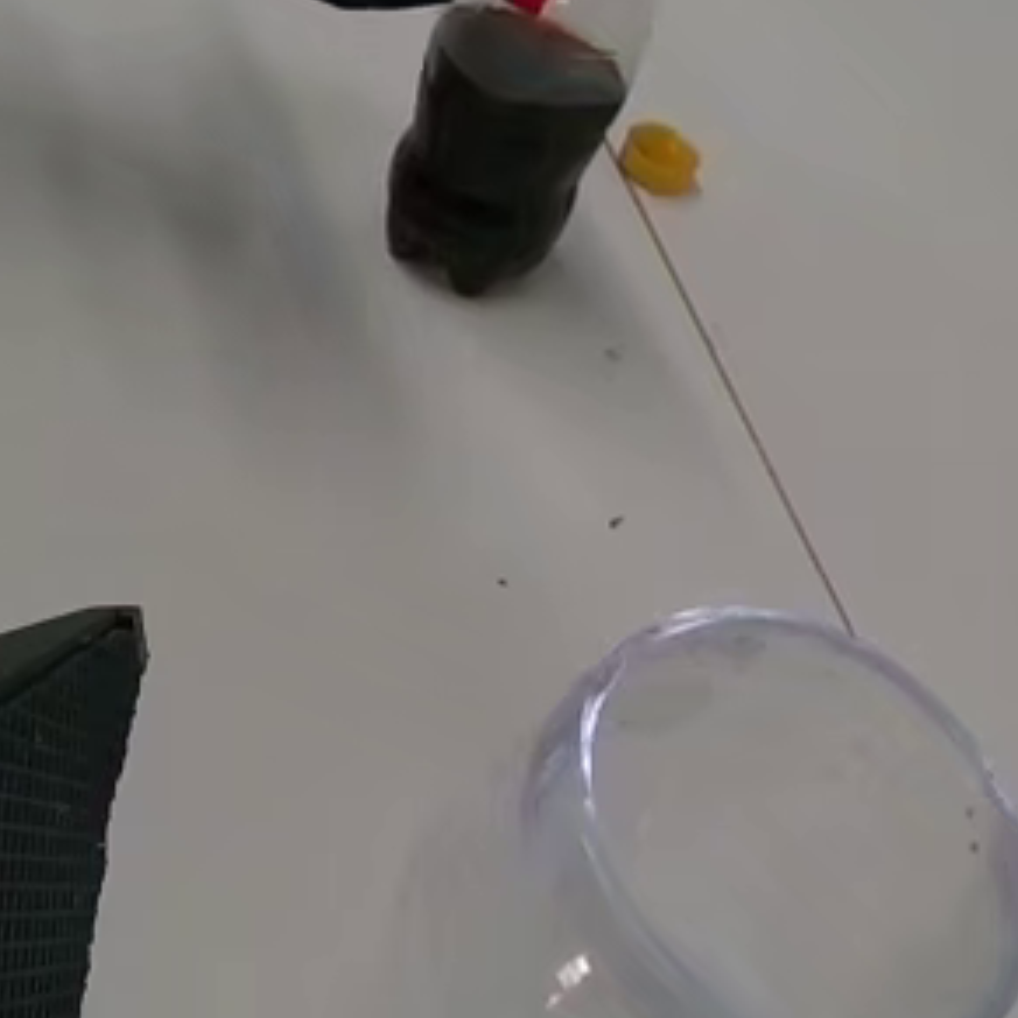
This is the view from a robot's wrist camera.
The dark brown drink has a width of 5.6 cm.
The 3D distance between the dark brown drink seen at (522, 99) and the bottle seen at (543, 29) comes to 2.1 cm.
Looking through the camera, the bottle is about 39.7 cm away.
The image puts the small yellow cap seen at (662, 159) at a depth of 52.9 cm.
